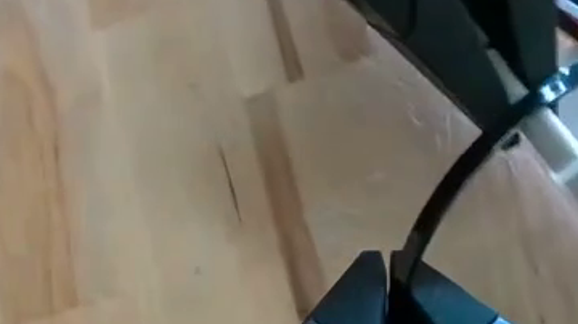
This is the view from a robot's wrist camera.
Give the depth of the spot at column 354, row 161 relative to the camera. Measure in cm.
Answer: Roughly 14.9 centimeters from the viewpoint.
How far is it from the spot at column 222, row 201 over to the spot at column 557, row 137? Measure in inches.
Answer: Just about 3.7 inches.
